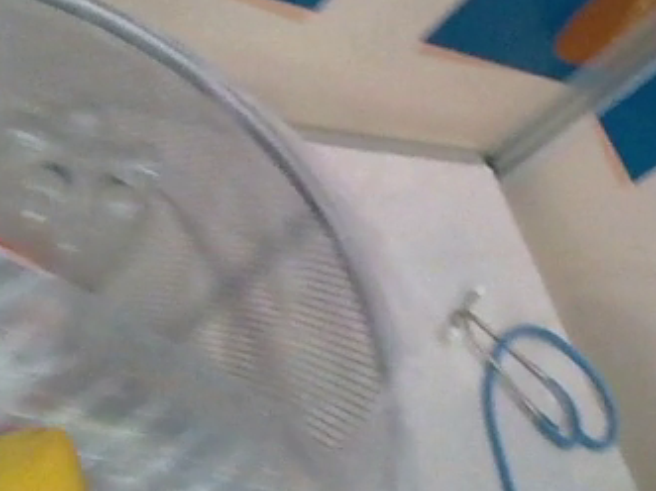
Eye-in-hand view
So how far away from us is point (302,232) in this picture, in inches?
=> 11.5 in
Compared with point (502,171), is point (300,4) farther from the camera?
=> no
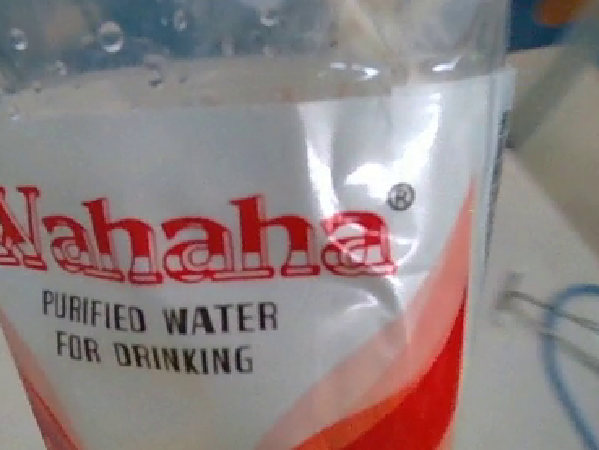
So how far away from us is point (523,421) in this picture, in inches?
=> 24.0 in
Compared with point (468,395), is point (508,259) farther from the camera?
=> yes
